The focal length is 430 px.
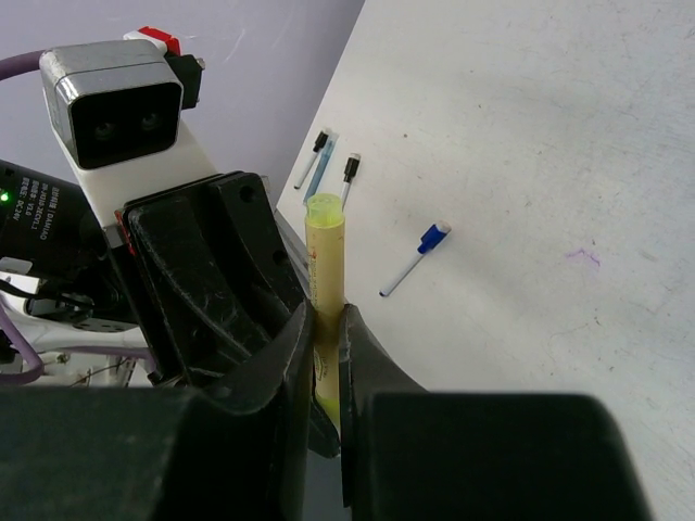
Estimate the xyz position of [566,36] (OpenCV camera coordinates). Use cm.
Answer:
(18.7, -19.7, 35.9)

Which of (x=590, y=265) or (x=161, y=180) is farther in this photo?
(x=590, y=265)

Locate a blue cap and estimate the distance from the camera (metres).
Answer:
(434, 236), 0.423 metres

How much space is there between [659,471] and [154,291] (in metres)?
0.182

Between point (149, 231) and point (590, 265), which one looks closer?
point (149, 231)

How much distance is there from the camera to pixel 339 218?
123 mm

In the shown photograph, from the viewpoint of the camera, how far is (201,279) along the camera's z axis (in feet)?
0.570

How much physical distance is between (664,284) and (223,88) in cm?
65.3

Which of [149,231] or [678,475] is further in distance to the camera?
[678,475]

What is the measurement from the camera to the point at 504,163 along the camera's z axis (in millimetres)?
386

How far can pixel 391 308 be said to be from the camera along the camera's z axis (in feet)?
1.541

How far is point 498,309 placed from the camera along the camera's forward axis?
0.362 meters

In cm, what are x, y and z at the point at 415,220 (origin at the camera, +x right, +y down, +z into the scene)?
(7.4, -5.0, 46.7)

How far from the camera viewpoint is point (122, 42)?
16.0 centimetres

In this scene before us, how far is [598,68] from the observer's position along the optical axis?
33.1cm

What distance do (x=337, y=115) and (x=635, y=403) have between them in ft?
1.765

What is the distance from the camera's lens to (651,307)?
272mm

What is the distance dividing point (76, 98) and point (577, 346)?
1.065ft
